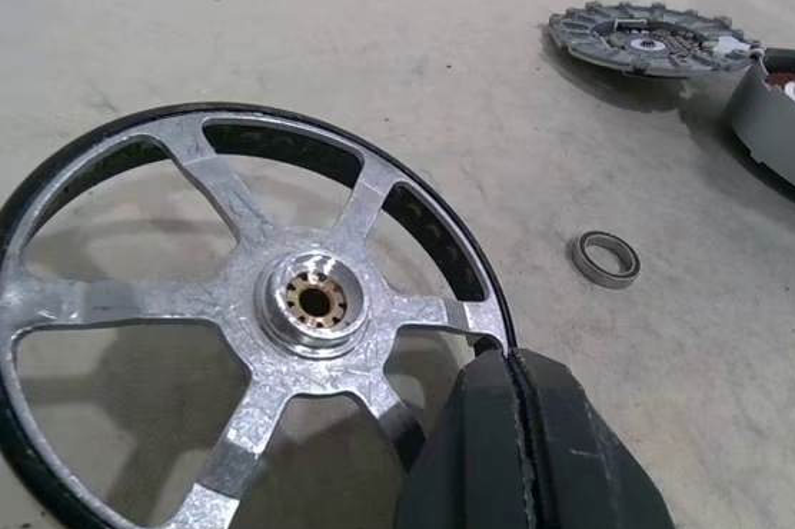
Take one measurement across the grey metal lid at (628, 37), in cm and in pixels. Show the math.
Actual size: about 8.7 cm
Endpoints: (551, 31), (758, 48)
Size in pixels = sqrt((758 - 551)^2 + (48 - 31)^2) = 208 px
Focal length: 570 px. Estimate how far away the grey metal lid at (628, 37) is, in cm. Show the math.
Distance = focal length * actual size / size in pixels = 570 * 8.7 / 208 = 23.8 cm
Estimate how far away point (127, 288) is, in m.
0.083
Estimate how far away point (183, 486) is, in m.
0.093
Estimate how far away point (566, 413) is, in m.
0.072
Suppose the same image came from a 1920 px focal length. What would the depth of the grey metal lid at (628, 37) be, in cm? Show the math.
Distance = focal length * actual size / size in pixels = 1920 * 8.7 / 208 = 80.3 cm
